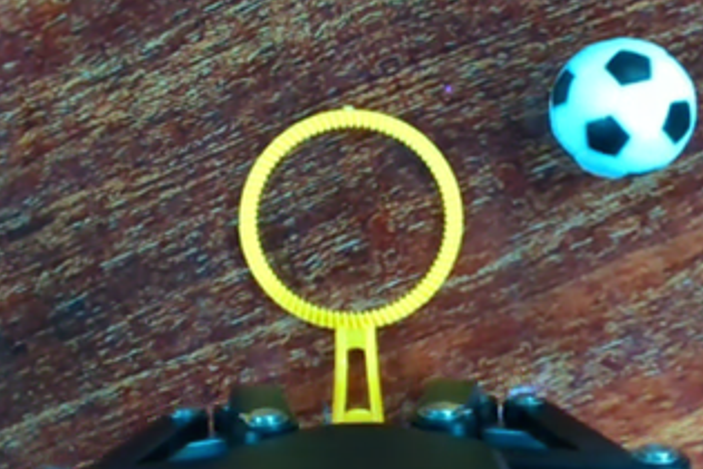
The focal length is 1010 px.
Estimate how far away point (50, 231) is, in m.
0.264
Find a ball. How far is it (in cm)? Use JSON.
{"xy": [623, 108], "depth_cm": 23.2}
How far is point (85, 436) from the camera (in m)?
0.267
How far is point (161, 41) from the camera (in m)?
0.263
